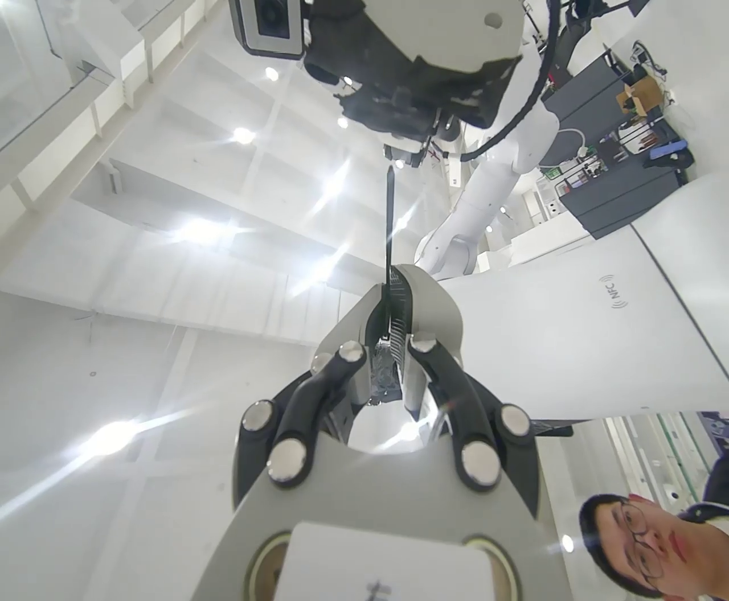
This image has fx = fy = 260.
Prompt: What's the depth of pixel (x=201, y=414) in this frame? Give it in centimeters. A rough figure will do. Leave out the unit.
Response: 393

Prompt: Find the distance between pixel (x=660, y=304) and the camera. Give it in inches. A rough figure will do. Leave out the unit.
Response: 9

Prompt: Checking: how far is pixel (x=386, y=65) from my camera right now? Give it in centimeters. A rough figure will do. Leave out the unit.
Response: 6

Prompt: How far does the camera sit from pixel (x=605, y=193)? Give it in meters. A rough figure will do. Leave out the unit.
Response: 4.19

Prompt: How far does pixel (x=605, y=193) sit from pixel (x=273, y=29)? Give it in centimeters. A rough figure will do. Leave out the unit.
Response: 564

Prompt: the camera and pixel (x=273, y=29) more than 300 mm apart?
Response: No.

